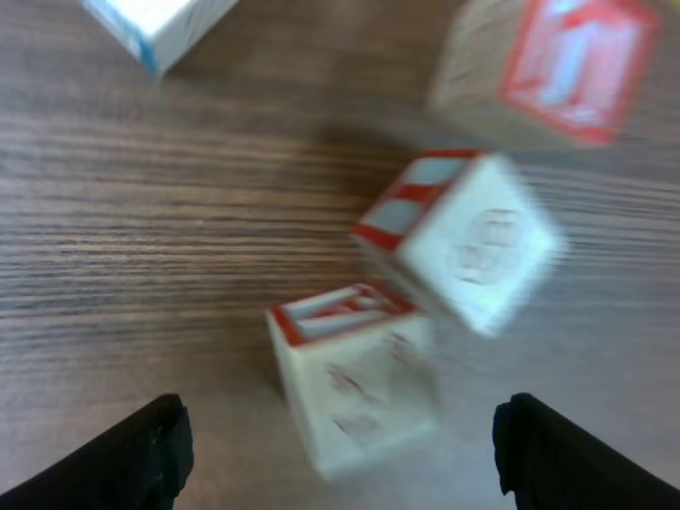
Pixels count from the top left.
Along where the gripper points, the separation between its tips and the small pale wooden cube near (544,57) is 0.04 m.
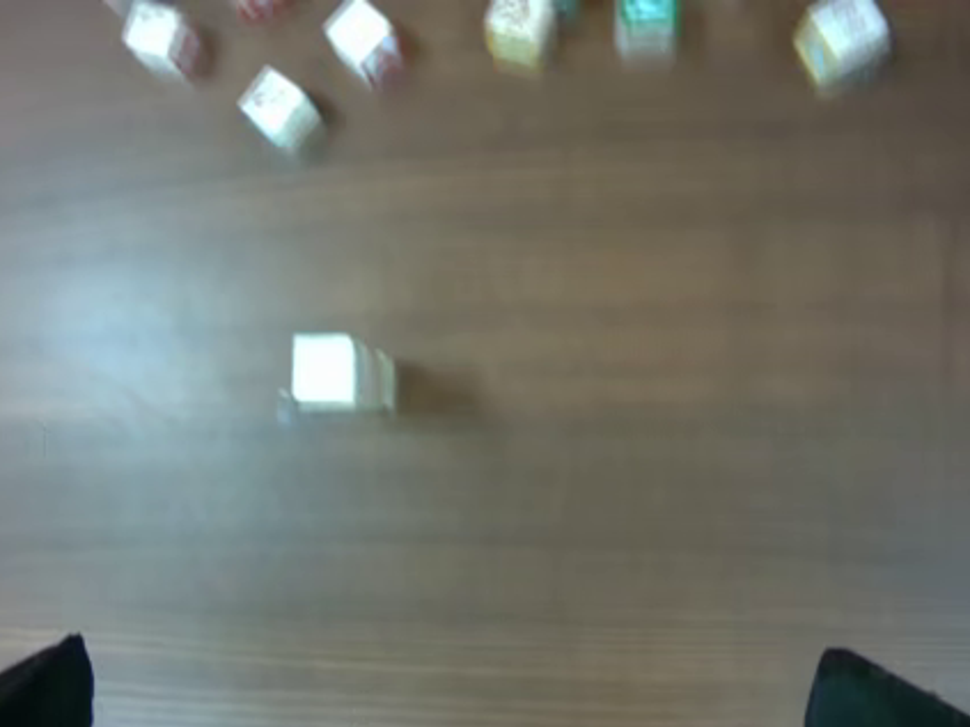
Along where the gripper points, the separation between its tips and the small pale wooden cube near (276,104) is 0.41 m.
